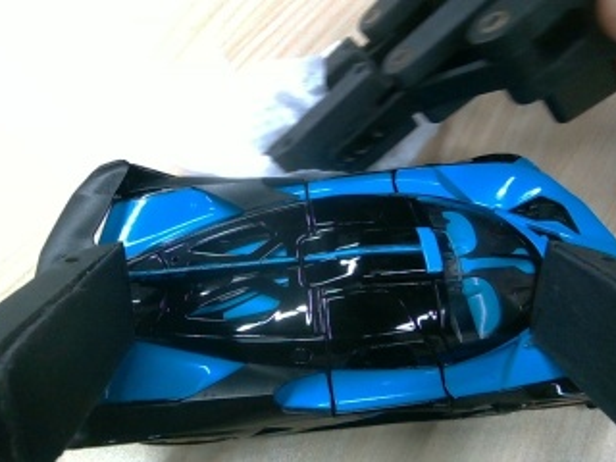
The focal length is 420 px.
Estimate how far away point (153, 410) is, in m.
0.086
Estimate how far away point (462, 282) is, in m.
0.099
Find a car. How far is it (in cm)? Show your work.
Pixel: (332, 291)
Endpoints: (334, 175), (341, 426)
Apparent size = sqrt((341 - 334)^2 + (426 - 175)^2) = 251 px
Physical size ≈ 6.3 cm
Depth = focal length * physical size / apparent size = 420 * 6.3 / 251 = 10.5 cm
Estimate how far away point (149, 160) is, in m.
0.154
